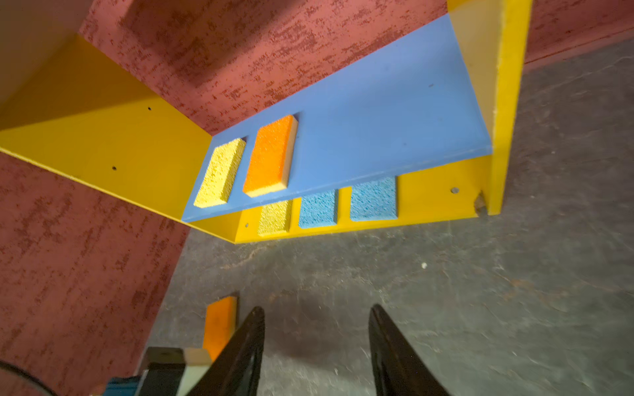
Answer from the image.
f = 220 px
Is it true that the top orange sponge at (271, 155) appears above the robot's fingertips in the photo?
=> yes
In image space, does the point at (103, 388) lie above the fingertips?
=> no
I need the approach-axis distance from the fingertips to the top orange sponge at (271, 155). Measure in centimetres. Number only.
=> 24.5
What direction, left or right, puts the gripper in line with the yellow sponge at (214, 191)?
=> left
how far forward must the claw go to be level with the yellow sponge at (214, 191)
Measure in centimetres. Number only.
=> 27.5
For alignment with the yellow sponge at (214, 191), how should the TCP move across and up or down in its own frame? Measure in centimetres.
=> left 16.9 and down 7.8
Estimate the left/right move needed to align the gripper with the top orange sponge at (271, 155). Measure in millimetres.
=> left 61
